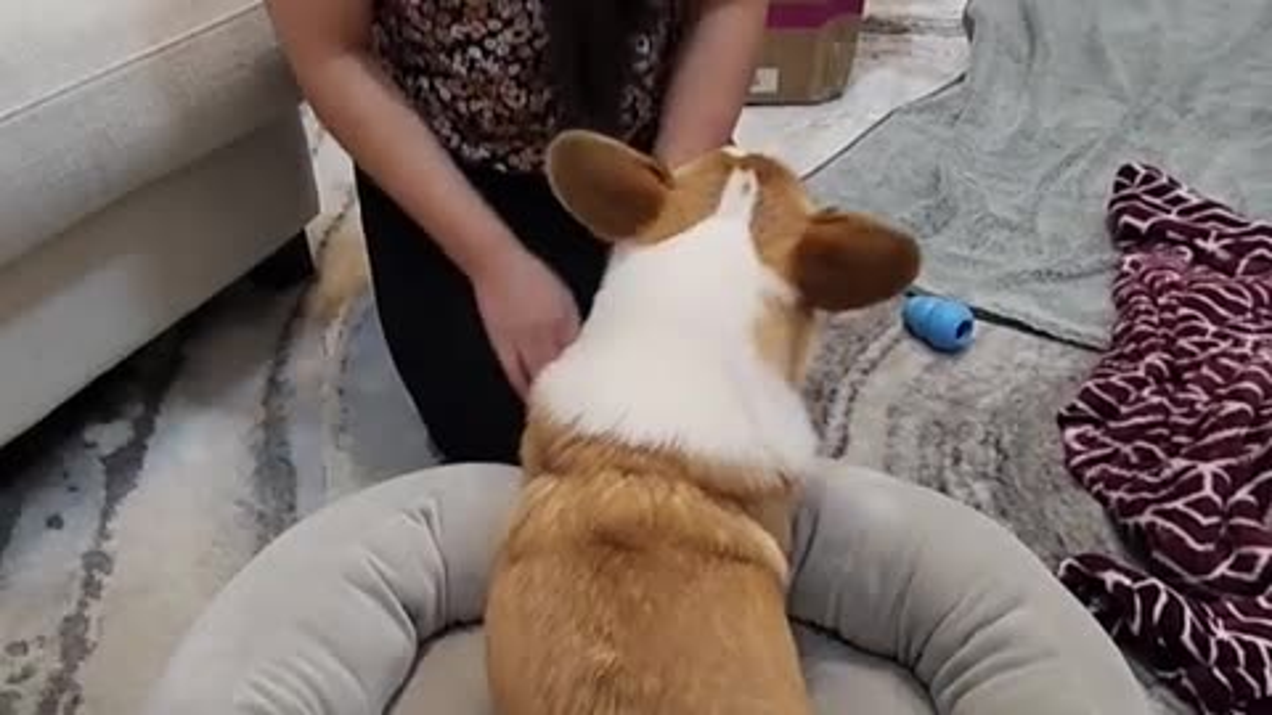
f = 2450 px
1. With the gripper opened to 0.4 feet, will the blue dog toy fit between the fingers? (yes/no)
Yes
2. What's the distance from my viewpoint to the blue dog toy? No need to be exact. Write numbers in words.
Nine feet
